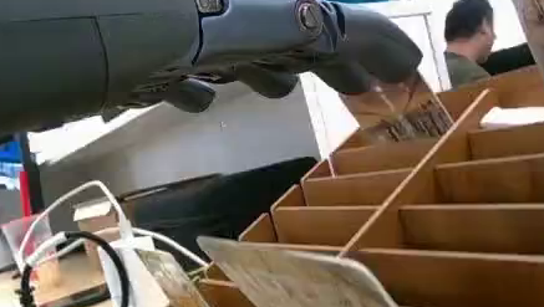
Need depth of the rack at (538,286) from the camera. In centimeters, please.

13.3

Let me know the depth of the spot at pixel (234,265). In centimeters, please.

11.5

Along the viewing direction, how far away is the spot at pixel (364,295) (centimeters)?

8.3

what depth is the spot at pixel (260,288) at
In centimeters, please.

11.5

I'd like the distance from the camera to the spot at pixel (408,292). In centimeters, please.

17.2

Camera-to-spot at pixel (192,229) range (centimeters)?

65.6

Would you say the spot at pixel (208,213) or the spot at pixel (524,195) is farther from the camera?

spot at pixel (208,213)

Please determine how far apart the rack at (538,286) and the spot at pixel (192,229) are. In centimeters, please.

55.1

